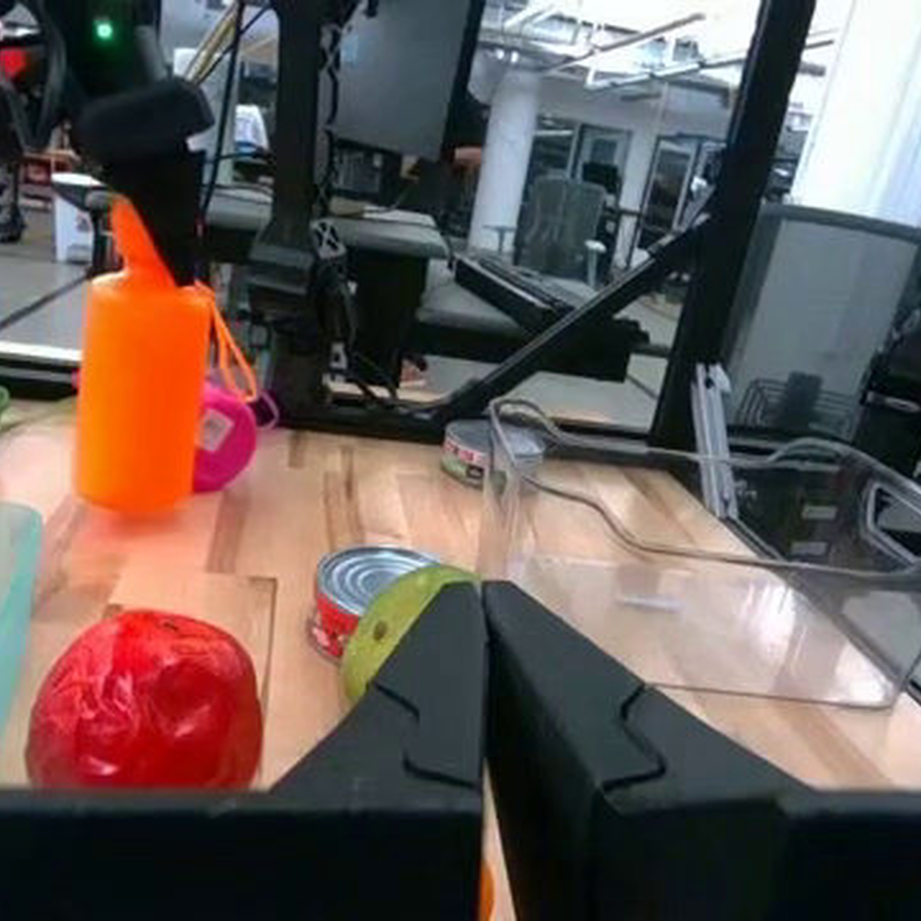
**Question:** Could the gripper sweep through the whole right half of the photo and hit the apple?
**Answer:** no

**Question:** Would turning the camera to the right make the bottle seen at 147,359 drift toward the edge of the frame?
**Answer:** yes

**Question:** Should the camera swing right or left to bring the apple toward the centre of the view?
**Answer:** left

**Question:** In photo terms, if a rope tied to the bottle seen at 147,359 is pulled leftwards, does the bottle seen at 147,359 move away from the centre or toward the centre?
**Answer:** away from the centre

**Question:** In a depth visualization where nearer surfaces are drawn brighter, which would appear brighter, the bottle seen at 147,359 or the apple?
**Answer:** the apple

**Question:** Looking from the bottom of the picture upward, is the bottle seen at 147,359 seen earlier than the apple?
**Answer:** no

